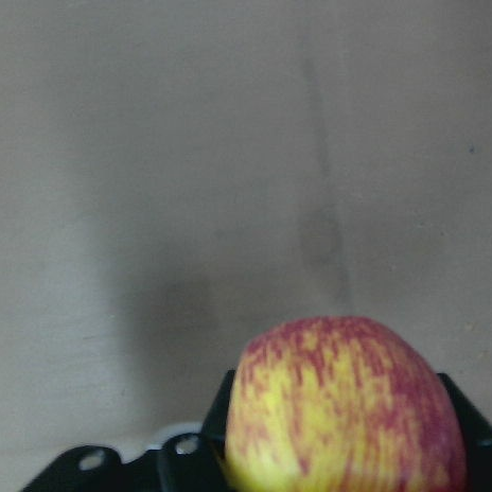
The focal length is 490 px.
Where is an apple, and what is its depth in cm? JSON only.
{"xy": [339, 407], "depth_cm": 10.6}
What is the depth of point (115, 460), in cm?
10.4
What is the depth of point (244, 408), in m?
0.111
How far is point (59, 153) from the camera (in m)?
0.175
